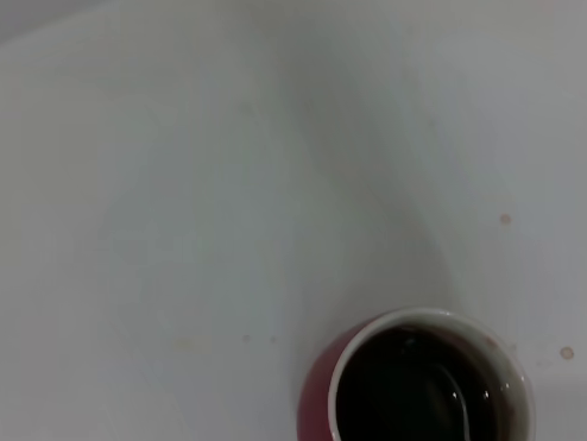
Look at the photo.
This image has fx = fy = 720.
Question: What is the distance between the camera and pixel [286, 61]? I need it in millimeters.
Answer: Around 416 millimeters.

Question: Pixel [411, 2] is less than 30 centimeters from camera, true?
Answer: No.

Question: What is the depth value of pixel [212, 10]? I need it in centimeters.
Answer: I'd say 42.4 centimeters.

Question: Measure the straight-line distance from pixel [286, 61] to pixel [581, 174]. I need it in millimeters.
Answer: I get 181 millimeters.

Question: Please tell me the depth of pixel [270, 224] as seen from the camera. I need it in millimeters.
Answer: Pixel [270, 224] sits about 381 millimeters away.

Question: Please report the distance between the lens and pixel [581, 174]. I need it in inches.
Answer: Approximately 15.9 inches.

